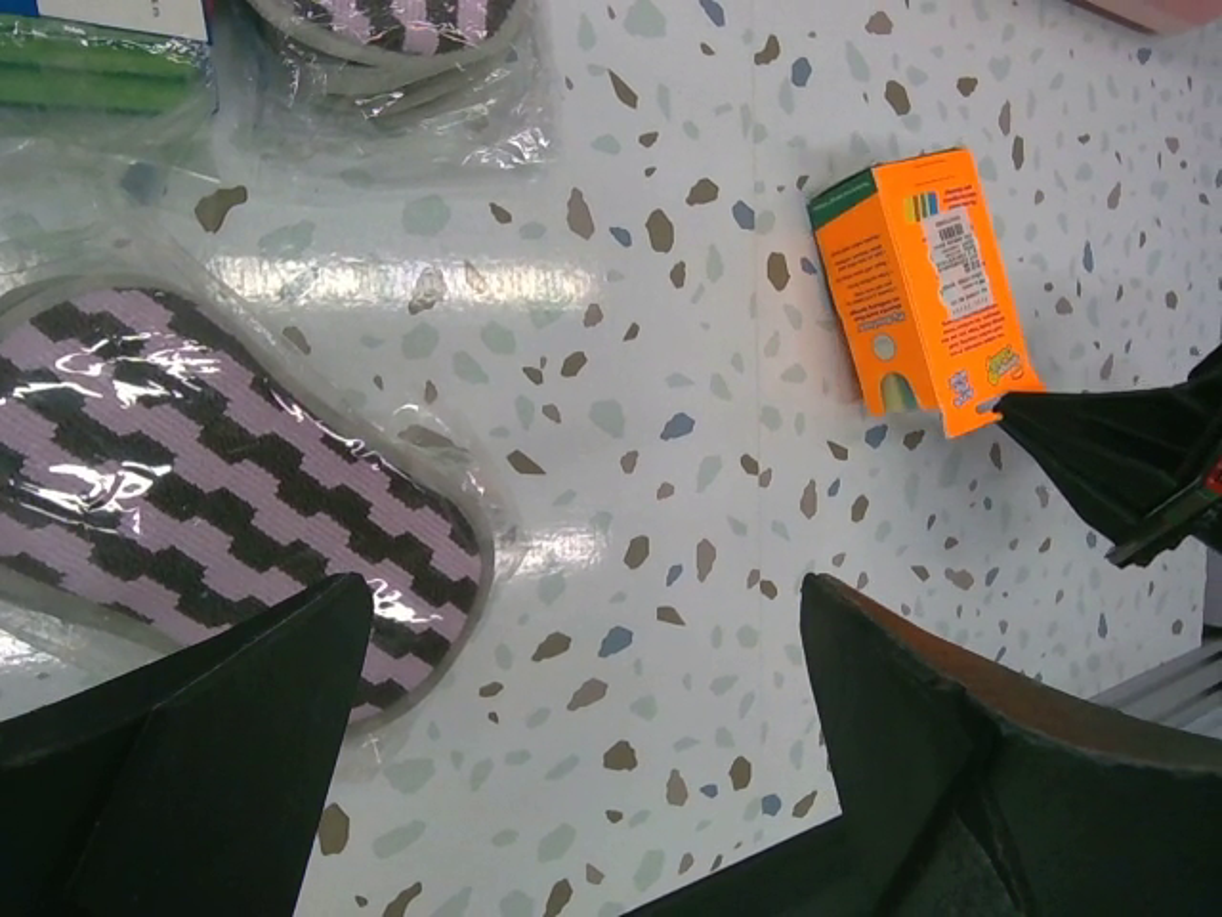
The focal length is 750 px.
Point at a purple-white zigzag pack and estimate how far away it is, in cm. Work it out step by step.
Location: (212, 480)
Opposite edges: (164, 632), (272, 381)
Size in the image = √((272 - 164)² + (632 - 381)²) = 273 px
Real size ≈ 7.5 cm
Depth = focal length · real size / size in the image = 750 · 7.5 / 273 = 20.6 cm
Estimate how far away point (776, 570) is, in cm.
38.8
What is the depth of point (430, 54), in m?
0.23
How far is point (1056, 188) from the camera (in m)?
0.48
